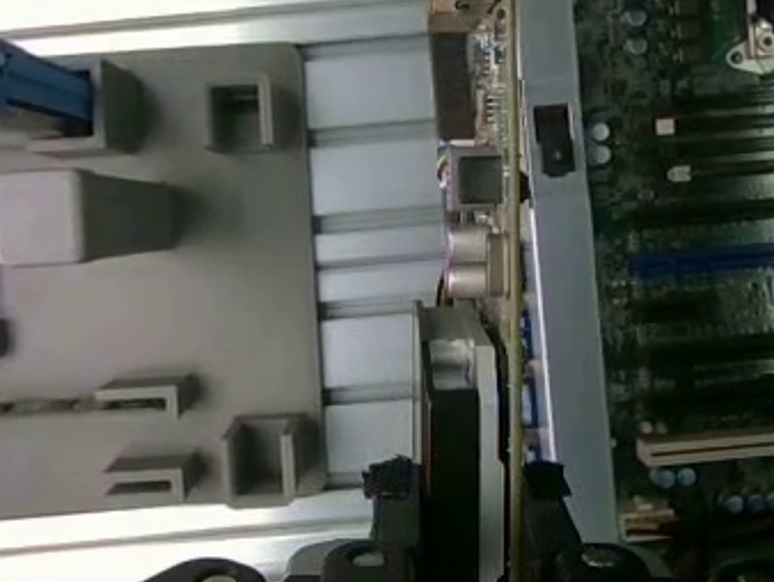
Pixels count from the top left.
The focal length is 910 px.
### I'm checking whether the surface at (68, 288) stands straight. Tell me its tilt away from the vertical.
88 deg

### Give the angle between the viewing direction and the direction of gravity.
6 deg

